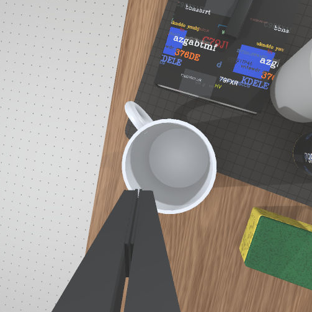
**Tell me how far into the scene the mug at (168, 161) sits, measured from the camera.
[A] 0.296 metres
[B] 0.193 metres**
[A] 0.296 metres

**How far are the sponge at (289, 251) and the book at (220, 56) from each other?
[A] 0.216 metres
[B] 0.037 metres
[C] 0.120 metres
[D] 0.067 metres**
[A] 0.216 metres

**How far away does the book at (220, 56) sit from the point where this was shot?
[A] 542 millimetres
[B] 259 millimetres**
[B] 259 millimetres

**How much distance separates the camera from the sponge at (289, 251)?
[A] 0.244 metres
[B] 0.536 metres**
[A] 0.244 metres

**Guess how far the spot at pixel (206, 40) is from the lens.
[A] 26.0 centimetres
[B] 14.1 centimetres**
[A] 26.0 centimetres

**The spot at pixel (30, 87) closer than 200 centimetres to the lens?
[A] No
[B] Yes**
[B] Yes

